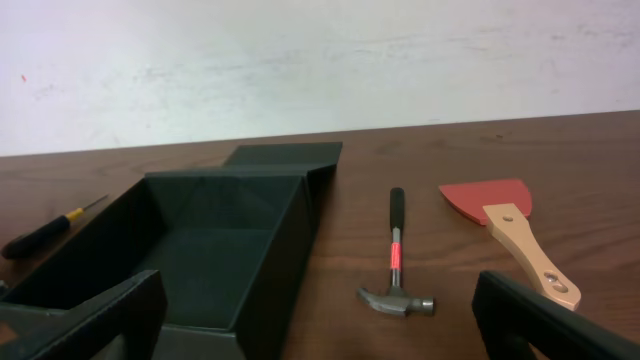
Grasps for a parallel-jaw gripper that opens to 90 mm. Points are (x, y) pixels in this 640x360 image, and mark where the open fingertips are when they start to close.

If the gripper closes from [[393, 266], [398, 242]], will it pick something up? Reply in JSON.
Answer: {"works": false, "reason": "too_narrow"}

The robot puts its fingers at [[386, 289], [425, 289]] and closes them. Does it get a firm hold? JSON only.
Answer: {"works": false, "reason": "off_balance"}

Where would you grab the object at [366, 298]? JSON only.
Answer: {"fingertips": [[380, 242], [413, 241]]}

